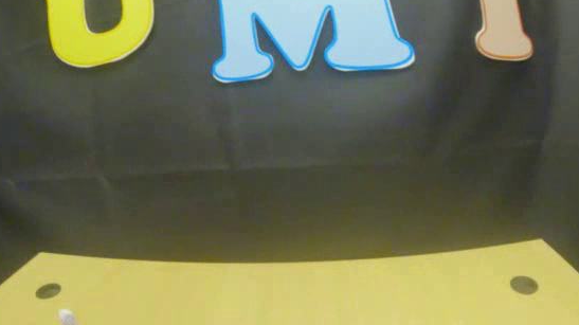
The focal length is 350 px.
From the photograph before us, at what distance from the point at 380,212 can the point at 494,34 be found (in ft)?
1.463

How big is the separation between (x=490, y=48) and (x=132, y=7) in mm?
695

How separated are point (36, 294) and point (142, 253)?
0.895 feet

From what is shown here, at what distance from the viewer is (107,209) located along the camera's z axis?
0.659m

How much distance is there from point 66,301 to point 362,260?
1.717 feet

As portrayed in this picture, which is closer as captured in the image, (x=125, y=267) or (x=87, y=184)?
(x=125, y=267)

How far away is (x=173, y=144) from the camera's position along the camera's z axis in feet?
2.073

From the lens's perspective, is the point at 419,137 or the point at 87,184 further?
the point at 87,184

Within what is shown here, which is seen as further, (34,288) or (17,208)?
(17,208)

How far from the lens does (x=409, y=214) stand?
1.997ft

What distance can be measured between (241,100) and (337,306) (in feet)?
1.399

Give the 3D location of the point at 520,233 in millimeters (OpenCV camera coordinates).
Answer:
(510, 155, 599)

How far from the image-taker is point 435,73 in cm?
53.9

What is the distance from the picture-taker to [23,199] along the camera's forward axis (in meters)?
0.647

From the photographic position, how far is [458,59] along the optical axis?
20.76 inches

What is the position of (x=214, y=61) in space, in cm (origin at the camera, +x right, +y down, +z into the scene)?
(-13.5, -21.7, 60.1)

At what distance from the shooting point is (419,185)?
59.4 centimetres

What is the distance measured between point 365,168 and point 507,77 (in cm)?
34.9

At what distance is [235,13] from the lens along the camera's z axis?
57.6cm

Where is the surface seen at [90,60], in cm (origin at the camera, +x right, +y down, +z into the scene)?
(-40.8, -25.7, 59.9)

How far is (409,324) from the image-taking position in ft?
1.284
